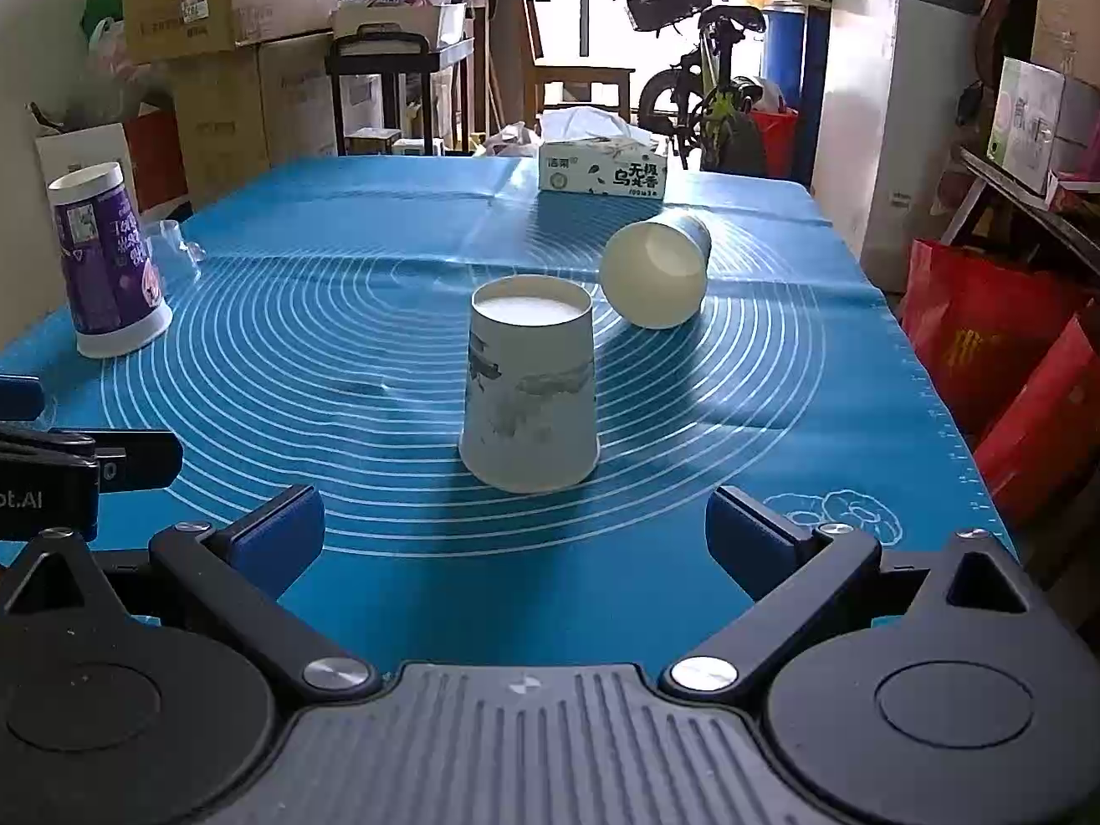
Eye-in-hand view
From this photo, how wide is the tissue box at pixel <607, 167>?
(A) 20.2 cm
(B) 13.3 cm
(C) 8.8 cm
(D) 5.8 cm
D

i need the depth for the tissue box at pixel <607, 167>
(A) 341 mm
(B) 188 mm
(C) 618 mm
C

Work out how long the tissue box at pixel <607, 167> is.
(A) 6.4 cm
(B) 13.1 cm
B

